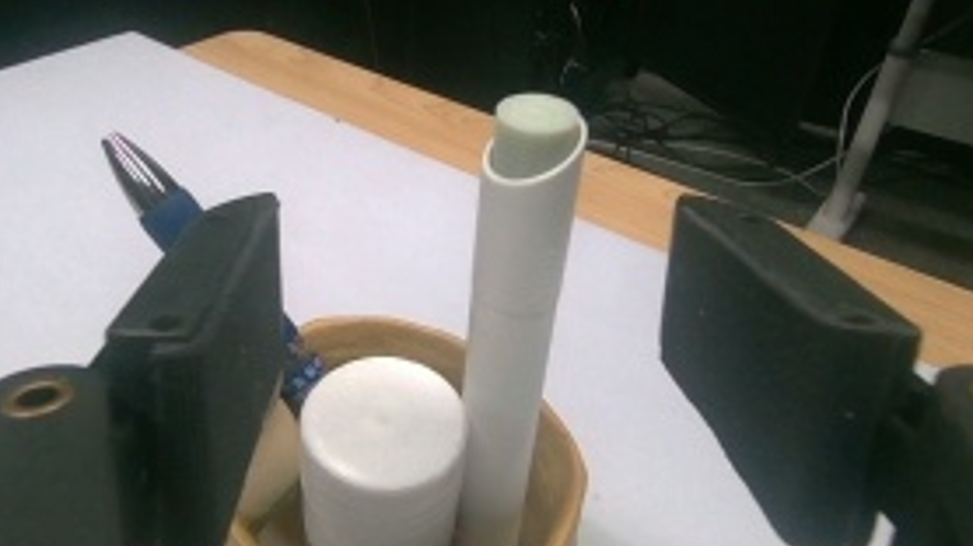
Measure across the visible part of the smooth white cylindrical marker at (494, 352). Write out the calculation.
Physical size ≈ 1.1 cm
Opposite edges: (467, 348), (543, 361)
Apparent size = √((543 - 467)² + (361 - 348)²) = 77 px
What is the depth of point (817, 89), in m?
1.591
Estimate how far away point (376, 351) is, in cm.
17.4
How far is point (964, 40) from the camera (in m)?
1.495
